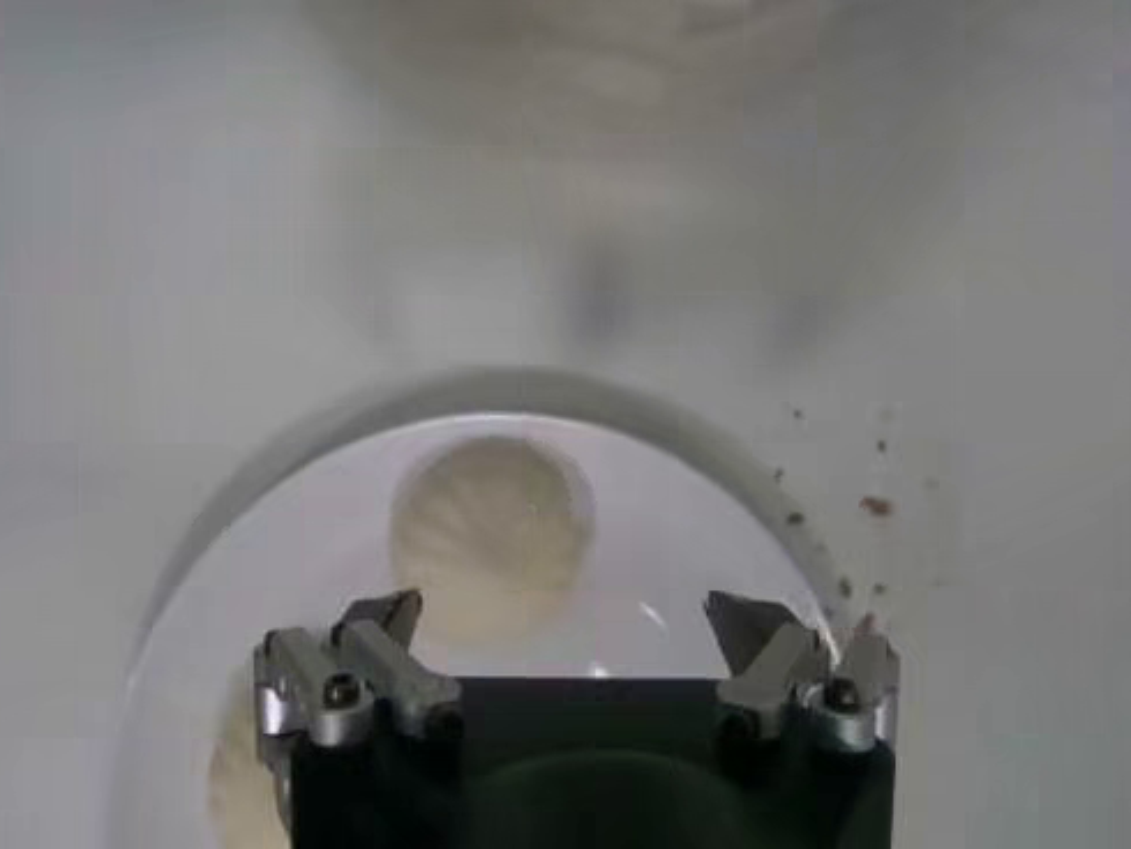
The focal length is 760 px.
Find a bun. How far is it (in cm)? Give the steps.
Location: (492, 520)
Endpoints: (491, 437), (491, 640)
Apparent size = 640 − 437 = 203 px
Actual size ≈ 9.0 cm
Depth = focal length × actual size ÷ apparent size = 760 × 9.0 ÷ 203 = 33.7 cm
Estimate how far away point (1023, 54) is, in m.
0.377
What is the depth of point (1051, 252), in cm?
37.0
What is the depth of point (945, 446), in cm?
35.8
